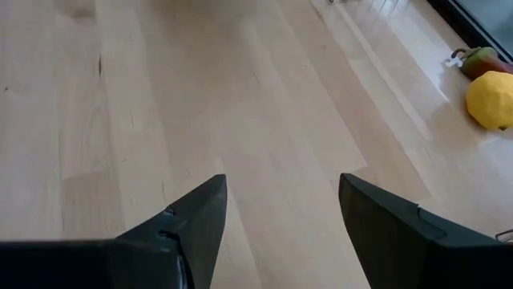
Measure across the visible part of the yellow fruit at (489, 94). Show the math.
True span ≈ 6.4 cm
Edge pixels: (489, 71), (489, 128)
Span in the image = 128 - 71 = 57 px
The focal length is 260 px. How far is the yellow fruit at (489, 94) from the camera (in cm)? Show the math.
Distance from the camera = focal length × true span / span in the image = 260 × 6.4 / 57 = 29.2 cm
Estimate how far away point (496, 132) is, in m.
0.300
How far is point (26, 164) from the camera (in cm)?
22.8
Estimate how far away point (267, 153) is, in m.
0.257
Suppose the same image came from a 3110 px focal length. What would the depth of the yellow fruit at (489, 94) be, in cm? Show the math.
Distance from the camera = focal length × true span / span in the image = 3110 × 6.4 / 57 = 349.2 cm
